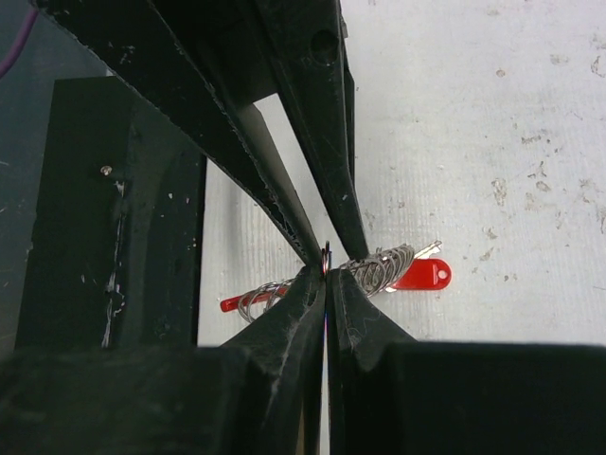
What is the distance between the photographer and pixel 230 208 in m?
0.323

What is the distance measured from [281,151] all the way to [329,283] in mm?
217

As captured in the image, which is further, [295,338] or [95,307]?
[95,307]

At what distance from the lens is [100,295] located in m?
0.318

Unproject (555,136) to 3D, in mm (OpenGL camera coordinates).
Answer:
(196, 71, -303)

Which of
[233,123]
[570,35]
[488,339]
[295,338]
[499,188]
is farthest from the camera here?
[570,35]

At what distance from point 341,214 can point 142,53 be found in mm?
74

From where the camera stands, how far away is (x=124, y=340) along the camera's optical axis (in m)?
0.308

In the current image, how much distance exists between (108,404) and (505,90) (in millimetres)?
358

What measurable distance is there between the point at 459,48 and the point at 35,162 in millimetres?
364

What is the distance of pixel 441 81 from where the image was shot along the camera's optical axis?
12.84 inches

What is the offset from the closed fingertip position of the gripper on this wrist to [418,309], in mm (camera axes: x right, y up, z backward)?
(74, -40, -137)

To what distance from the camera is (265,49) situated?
0.354 ft

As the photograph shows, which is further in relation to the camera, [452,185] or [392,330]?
[452,185]

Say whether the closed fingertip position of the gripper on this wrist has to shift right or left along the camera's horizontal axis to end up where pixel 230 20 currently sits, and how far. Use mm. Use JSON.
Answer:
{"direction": "left", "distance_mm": 27}

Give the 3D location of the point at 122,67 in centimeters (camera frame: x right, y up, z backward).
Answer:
(-4.4, 3.9, -10.3)

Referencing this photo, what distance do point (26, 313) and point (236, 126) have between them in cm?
29.1

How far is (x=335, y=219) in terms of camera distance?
141mm

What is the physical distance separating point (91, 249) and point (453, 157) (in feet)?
0.944

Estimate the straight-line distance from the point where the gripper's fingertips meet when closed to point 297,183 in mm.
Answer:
181

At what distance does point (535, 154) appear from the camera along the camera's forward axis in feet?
0.990

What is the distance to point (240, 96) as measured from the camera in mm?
120

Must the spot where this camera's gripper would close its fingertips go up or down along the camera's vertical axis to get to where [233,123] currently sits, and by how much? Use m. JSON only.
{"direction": "up", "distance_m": 0.047}

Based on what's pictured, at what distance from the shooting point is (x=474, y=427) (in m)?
0.029

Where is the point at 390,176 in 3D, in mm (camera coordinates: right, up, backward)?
(68, 39, -312)

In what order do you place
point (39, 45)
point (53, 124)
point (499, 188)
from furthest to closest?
1. point (39, 45)
2. point (53, 124)
3. point (499, 188)
